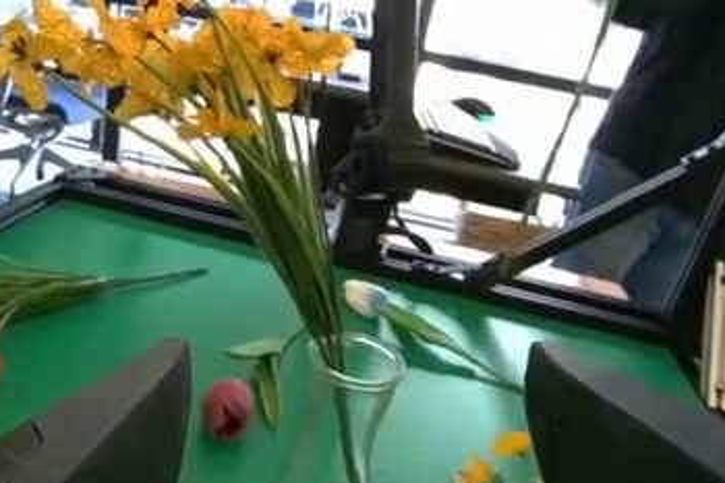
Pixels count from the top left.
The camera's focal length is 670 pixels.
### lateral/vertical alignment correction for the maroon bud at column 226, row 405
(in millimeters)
Translate 51 mm to the left and 189 mm down.

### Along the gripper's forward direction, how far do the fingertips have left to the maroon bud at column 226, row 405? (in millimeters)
About 297 mm along the axis.

